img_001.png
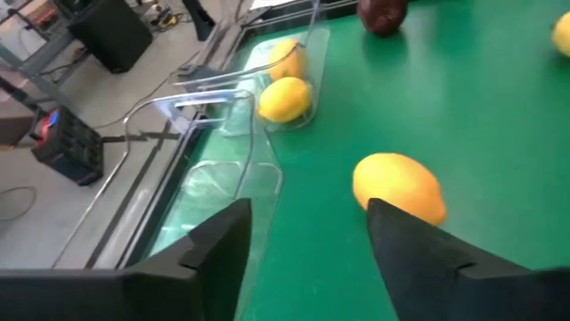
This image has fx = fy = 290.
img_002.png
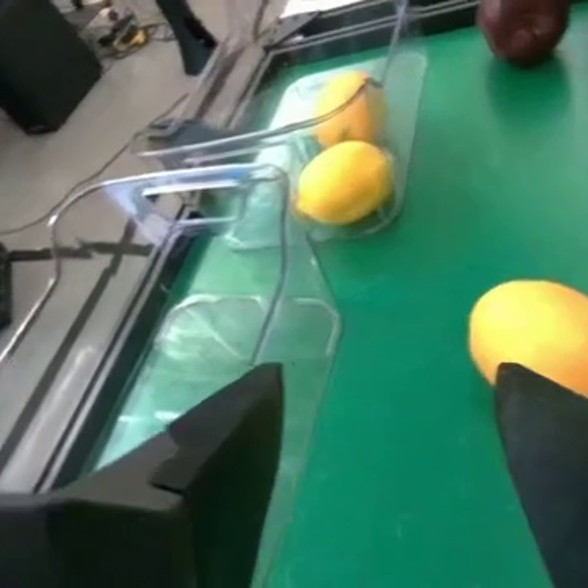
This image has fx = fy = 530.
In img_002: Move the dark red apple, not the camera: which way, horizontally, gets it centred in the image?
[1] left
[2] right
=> 1
